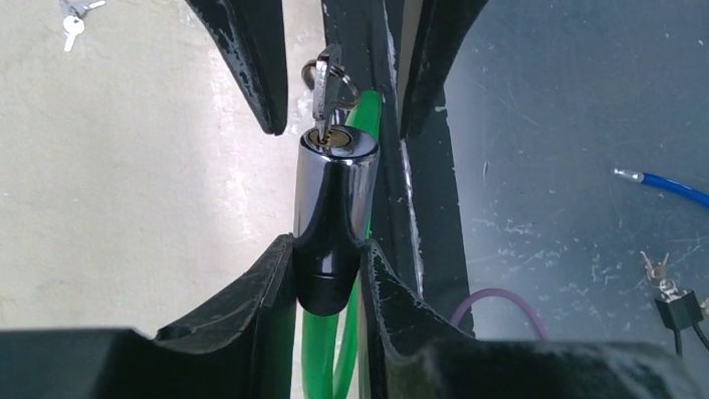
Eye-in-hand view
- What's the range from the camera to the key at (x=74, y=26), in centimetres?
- Roughly 39.8 centimetres.
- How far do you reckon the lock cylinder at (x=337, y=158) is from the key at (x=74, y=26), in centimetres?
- Roughly 41.0 centimetres.
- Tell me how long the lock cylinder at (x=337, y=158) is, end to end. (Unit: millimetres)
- Roughly 54 millimetres.
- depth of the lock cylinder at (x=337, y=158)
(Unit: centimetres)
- Roughly 10.8 centimetres.
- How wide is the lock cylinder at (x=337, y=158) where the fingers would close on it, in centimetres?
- Roughly 2.0 centimetres.
